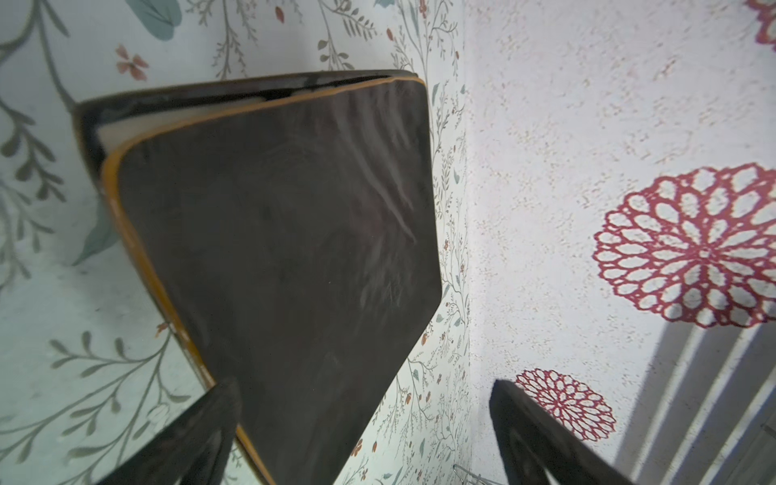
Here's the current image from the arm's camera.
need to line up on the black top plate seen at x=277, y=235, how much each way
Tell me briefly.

39 mm to the left and 33 mm up.

